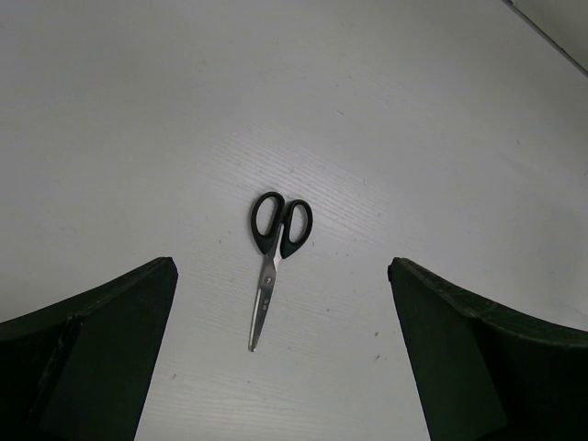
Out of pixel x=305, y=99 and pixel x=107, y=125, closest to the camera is pixel x=107, y=125.
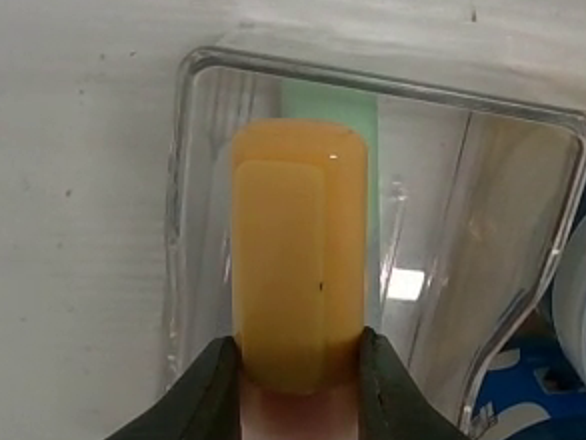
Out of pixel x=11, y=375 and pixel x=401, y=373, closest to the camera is pixel x=401, y=373.
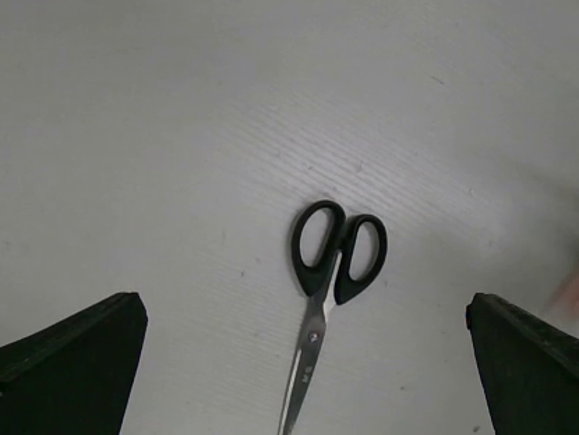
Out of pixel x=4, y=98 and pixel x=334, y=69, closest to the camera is pixel x=4, y=98.
